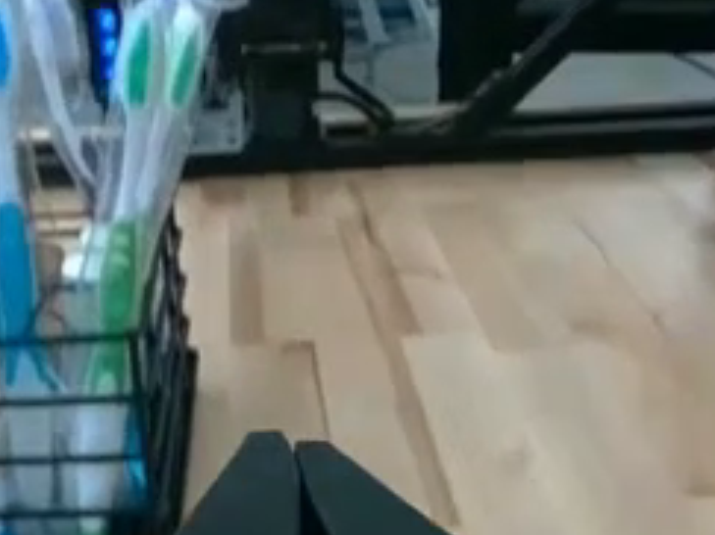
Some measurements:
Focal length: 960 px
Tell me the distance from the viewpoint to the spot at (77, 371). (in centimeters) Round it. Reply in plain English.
The camera is separated from the spot at (77, 371) by 33 cm.
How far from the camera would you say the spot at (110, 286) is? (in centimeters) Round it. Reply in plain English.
Along the camera's viewing axis, the spot at (110, 286) is 33 cm out.
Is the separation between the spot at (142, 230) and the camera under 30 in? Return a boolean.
True
